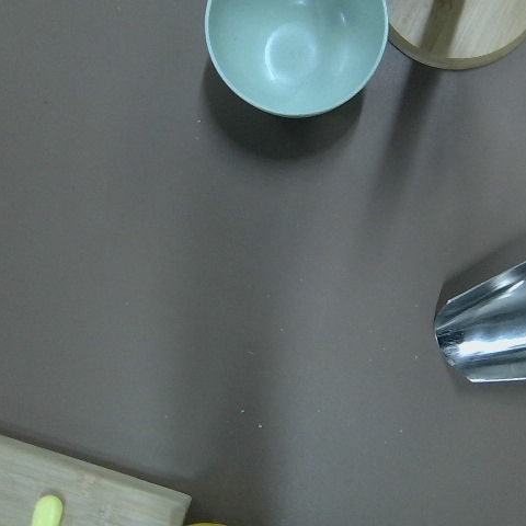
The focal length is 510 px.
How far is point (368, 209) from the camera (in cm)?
42.5
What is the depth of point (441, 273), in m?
0.424
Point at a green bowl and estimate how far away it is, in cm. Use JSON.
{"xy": [295, 57], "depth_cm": 41.9}
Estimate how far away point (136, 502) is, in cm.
41.3
